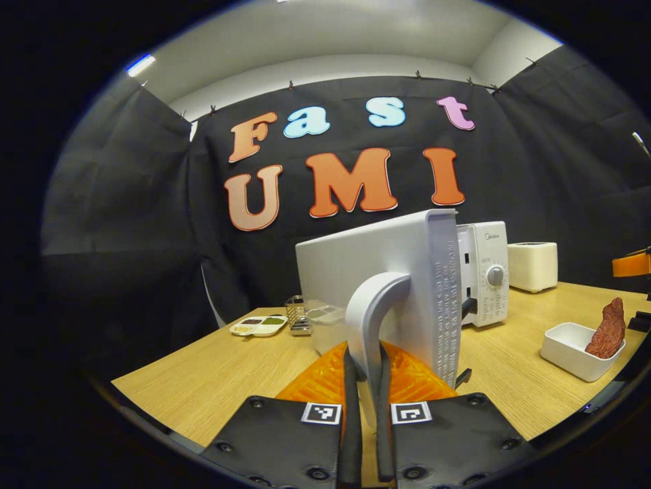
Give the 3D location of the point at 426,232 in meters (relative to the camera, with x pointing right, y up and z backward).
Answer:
(0.053, 0.007, -0.105)

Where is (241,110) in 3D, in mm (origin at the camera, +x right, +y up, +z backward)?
(-559, 914, -1017)

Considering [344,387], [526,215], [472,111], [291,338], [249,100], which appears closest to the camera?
[344,387]

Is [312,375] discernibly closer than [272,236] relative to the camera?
Yes

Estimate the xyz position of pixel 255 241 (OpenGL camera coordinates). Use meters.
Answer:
(-0.322, 0.016, -0.957)

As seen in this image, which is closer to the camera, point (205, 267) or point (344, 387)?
point (344, 387)

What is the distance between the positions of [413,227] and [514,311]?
508 mm

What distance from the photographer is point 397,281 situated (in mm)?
112

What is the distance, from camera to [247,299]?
1.085 m

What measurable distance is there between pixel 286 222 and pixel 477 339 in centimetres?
82.9

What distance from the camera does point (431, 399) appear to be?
0.064 meters

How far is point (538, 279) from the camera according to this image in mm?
386

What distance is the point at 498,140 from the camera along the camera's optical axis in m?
0.654

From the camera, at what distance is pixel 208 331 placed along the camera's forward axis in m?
0.917

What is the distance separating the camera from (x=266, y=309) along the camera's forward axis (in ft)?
2.870

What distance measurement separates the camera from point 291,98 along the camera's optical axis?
968 millimetres

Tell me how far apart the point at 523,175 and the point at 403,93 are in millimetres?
773

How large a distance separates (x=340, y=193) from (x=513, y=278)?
2.493 feet

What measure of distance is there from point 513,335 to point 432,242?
375mm

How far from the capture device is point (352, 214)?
2.878 feet

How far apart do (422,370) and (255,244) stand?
0.948 metres

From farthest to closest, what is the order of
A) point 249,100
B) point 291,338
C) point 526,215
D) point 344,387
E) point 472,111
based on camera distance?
point 249,100 > point 472,111 > point 526,215 > point 291,338 > point 344,387

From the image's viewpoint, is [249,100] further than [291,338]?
Yes
